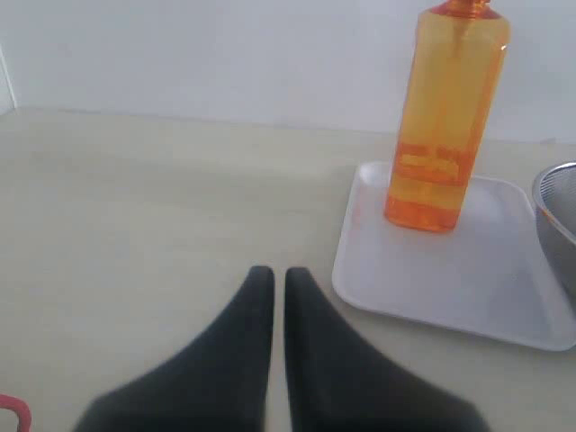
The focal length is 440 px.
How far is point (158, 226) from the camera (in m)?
0.45
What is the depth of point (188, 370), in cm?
6.5
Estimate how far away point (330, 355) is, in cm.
7.1
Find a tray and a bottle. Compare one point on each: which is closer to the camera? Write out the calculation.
Tray: at (481, 279), depth ≈ 40.6 cm
Bottle: at (463, 36), depth ≈ 34.2 cm
Comparison: 34.2 < 40.6
Answer: bottle
